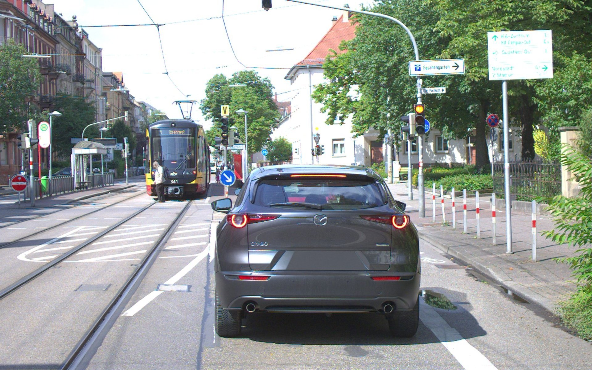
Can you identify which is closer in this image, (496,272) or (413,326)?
(413,326)

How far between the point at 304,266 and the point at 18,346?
250 centimetres

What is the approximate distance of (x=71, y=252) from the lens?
60.9 ft

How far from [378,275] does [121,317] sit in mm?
3021

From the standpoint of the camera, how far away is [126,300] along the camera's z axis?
1202 cm

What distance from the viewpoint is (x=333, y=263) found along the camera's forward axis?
28.8 feet

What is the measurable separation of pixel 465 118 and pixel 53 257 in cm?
3504

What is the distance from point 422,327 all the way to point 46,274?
7.48 metres

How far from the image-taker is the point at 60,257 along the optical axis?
17557 millimetres

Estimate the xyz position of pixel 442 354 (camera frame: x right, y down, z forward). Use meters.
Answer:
(1.21, 1.39, 8.57)

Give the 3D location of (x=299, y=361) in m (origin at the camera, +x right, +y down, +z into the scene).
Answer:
(0.04, 1.41, 8.33)

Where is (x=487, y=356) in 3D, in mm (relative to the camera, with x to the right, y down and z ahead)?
(1590, 1427, 8665)

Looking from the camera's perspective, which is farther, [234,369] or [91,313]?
[91,313]

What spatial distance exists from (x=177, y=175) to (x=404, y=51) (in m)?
12.2

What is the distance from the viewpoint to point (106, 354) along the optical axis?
8.49 metres

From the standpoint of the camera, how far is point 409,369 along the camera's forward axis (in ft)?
26.6

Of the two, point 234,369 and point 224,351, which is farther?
point 224,351

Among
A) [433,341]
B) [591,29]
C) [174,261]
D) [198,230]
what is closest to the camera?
[433,341]

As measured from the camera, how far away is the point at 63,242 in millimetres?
20896

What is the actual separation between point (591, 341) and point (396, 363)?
83.0 inches

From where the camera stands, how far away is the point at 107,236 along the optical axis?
74.5ft

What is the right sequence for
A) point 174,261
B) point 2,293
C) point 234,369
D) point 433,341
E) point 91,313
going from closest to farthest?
point 234,369 → point 433,341 → point 91,313 → point 2,293 → point 174,261

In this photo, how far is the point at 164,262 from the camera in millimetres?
16392
